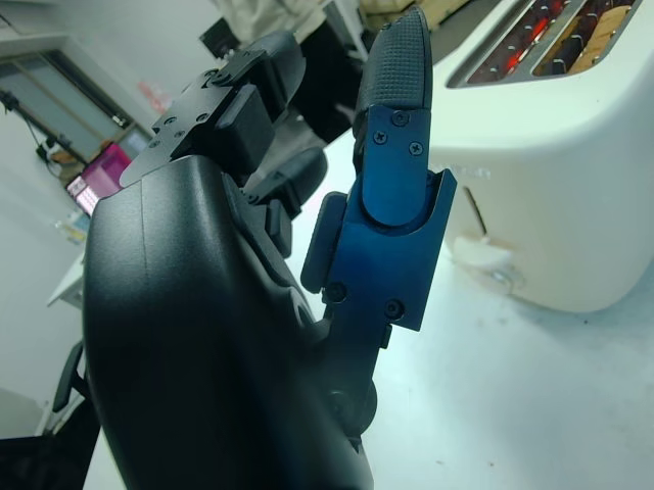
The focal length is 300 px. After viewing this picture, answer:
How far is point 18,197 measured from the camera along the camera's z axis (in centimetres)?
130.9

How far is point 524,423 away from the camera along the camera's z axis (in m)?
0.152

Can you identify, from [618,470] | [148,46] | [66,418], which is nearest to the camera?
[618,470]

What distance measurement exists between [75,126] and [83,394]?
79.19 inches

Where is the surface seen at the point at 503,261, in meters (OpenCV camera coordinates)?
(0.094, 0.013, 0.155)

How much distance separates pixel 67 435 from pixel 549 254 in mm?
935

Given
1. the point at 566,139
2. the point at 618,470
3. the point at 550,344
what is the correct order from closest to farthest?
the point at 566,139 → the point at 618,470 → the point at 550,344

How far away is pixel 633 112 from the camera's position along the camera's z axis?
97mm

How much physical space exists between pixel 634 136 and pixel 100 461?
0.505 meters

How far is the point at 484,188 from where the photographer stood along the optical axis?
0.418ft

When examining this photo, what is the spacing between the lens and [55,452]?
0.634 m

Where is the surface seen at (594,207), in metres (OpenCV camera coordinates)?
(0.104, -0.011, 0.114)

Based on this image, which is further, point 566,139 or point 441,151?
point 441,151

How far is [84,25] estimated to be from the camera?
2009 millimetres

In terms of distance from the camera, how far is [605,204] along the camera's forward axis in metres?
0.114

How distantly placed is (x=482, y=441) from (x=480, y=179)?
0.447 ft

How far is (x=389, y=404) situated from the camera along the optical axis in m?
0.194

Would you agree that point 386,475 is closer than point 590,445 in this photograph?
No

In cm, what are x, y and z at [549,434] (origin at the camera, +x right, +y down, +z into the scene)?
(11.2, 9.6, 14.5)

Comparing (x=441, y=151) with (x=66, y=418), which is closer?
(x=441, y=151)

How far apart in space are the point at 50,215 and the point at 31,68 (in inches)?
50.72

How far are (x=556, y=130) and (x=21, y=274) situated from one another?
1.719m

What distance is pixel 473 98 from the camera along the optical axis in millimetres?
130
